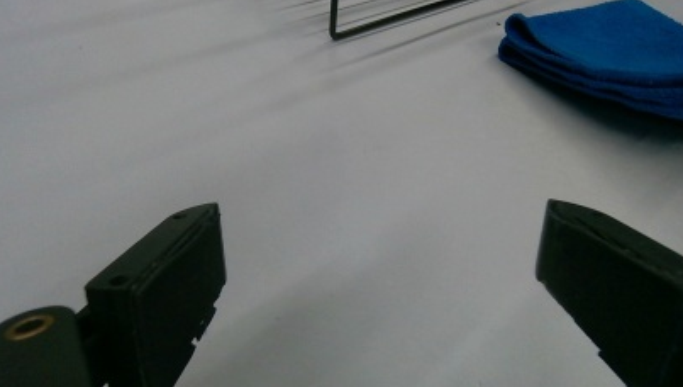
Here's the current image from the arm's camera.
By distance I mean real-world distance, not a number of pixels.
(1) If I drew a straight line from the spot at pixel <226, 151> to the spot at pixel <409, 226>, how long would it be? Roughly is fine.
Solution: 0.09 metres
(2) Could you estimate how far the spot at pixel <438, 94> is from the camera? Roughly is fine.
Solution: 0.22 metres
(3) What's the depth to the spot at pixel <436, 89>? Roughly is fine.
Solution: 0.22 metres
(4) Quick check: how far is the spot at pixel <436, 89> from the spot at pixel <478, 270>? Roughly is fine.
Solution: 0.12 metres
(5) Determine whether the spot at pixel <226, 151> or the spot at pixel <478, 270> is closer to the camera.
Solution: the spot at pixel <478, 270>
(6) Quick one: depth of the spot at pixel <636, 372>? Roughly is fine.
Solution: 0.07 metres
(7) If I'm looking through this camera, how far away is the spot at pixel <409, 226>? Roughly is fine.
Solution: 0.16 metres
